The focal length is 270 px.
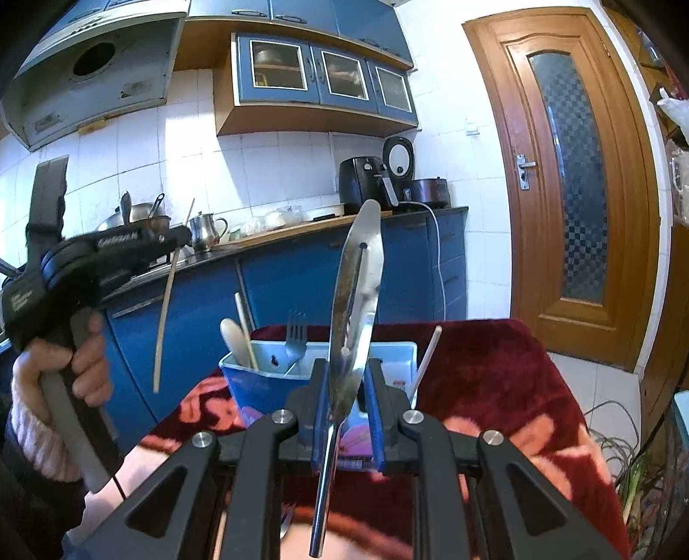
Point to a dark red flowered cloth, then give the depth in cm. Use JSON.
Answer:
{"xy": [496, 380], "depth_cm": 29.4}

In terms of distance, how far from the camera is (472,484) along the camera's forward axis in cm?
5.6

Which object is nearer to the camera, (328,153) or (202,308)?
(202,308)

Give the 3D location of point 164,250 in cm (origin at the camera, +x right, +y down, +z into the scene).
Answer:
(-15.1, -2.7, 18.6)

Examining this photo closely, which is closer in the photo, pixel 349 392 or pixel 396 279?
pixel 349 392

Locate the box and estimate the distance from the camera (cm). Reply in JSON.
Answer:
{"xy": [265, 389], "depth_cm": 21.1}

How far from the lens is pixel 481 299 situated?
1.43 m

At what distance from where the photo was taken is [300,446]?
0.216 feet

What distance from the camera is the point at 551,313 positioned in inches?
42.27

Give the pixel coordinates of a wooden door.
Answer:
(568,172)

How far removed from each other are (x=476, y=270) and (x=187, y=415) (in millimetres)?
1515

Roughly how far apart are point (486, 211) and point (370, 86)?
2.986ft

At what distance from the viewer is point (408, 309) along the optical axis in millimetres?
1126

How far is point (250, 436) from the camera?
2.55 inches

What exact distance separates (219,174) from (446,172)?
47.52 inches

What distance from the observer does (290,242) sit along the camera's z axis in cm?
74.4

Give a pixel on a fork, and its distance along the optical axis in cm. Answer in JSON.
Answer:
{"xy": [296, 340], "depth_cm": 26.7}

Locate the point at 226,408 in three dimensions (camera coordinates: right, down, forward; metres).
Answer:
(-0.176, 0.188, 0.333)

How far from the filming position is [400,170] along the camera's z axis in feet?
4.77

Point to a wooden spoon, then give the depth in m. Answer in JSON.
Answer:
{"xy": [232, 340], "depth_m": 0.265}

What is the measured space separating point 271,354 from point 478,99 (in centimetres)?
154.7

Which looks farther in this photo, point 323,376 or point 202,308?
point 202,308

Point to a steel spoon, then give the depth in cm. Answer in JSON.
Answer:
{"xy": [357, 284], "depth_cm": 13.5}
